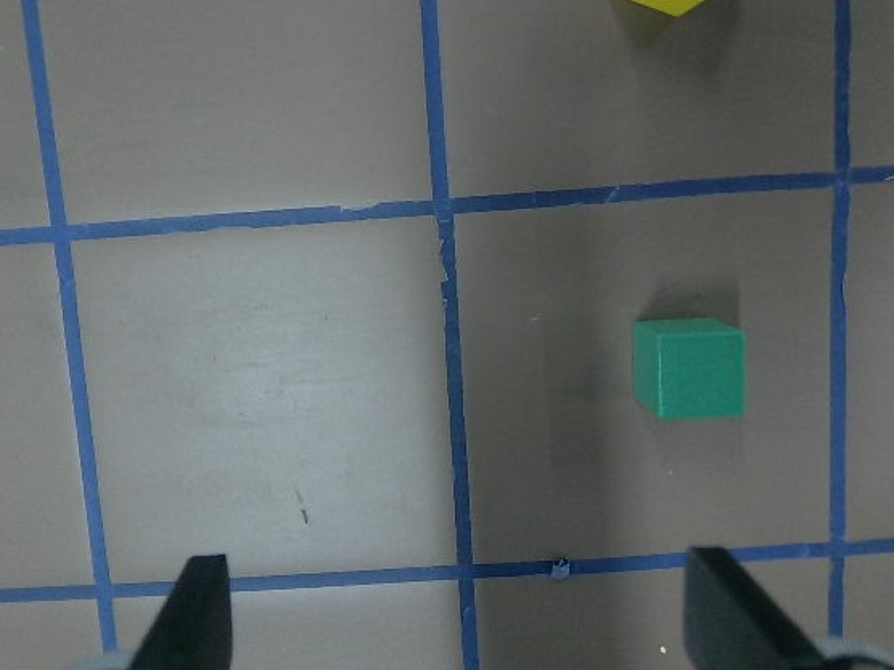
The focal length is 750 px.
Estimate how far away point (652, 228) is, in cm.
45.6
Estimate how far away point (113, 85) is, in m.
0.451
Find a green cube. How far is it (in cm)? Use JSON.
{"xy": [687, 360], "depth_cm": 41.5}
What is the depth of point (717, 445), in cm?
47.2
